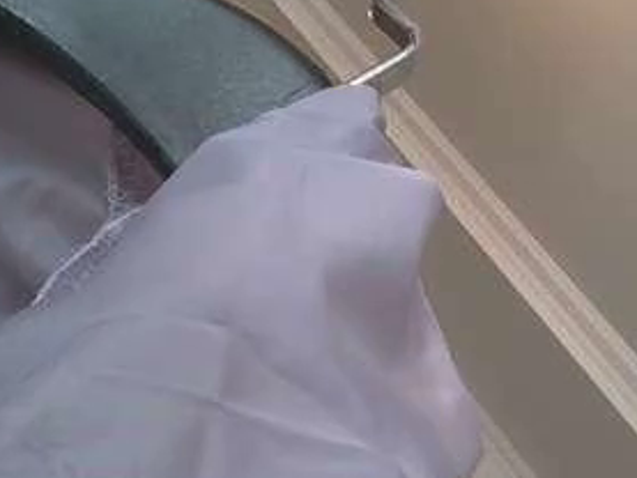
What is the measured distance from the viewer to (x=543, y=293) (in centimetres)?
291.5

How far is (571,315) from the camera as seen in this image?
2.879 meters

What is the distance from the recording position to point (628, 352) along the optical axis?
109.68 inches

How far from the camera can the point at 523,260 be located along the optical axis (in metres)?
2.968
